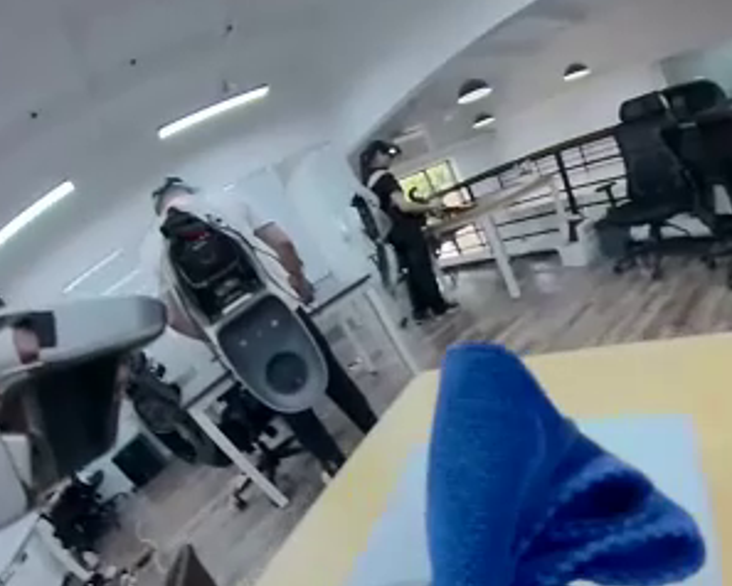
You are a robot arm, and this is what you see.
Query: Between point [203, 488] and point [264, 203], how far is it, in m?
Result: around 3.69 m
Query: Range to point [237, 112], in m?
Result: around 4.99 m
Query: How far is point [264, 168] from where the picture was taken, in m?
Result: around 5.26 m
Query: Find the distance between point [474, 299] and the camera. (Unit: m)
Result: around 3.37 m
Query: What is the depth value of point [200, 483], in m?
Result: around 2.95 m
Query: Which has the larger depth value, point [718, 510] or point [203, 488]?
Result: point [203, 488]
